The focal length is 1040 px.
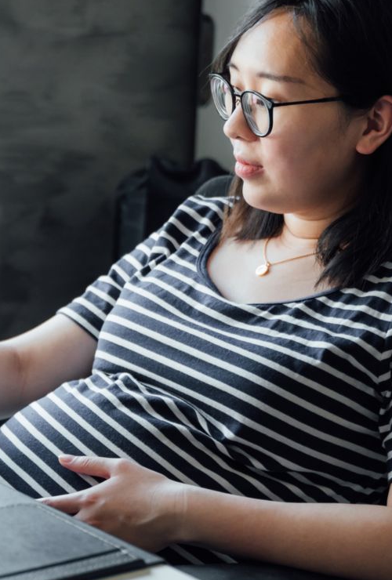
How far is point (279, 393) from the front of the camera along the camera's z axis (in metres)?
1.23

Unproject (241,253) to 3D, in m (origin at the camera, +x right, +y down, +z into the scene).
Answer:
(0.06, -0.05, 1.48)

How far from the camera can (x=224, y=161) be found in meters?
2.64

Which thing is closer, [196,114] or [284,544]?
[284,544]

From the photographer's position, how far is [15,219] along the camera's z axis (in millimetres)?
2623

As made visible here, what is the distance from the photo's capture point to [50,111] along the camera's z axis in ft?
8.59

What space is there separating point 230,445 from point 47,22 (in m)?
1.61

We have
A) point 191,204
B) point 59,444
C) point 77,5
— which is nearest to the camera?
point 59,444

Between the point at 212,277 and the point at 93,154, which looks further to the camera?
the point at 93,154

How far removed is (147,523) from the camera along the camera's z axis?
114 centimetres

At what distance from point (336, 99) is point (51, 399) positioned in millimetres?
540

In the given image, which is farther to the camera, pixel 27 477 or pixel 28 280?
pixel 28 280

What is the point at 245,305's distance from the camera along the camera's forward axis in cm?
133

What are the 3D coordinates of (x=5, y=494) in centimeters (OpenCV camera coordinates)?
(-17, 19, 95)

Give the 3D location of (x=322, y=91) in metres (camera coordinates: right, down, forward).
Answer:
(0.16, -0.25, 1.31)

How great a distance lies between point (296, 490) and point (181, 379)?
0.20 m

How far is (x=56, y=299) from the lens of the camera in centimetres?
273

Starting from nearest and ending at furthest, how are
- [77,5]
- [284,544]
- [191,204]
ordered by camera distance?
[284,544], [191,204], [77,5]

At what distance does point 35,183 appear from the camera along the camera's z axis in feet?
8.64

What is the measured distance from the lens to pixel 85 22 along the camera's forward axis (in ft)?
8.57

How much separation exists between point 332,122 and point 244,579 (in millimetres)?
599

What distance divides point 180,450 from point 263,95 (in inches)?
17.9

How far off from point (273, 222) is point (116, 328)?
0.28 meters
